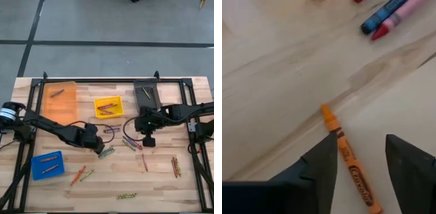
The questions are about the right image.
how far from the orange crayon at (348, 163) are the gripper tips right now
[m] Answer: The separation between the fingertips and the orange crayon at (348, 163) measures 0.025 m.
